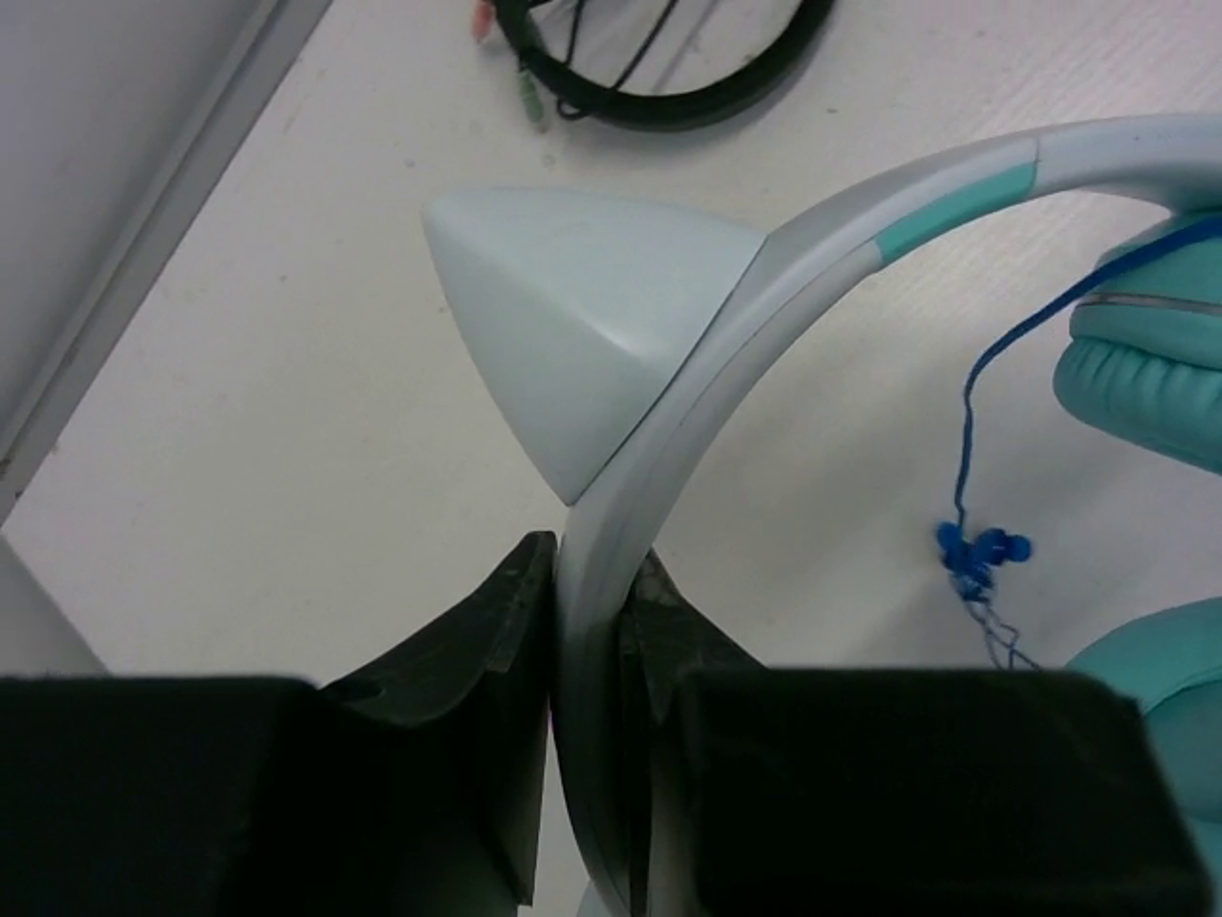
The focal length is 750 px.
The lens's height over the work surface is 368 mm.
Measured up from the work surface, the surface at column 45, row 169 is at 29 mm.
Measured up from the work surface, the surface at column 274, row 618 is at 0 mm.
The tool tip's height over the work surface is 230 mm.
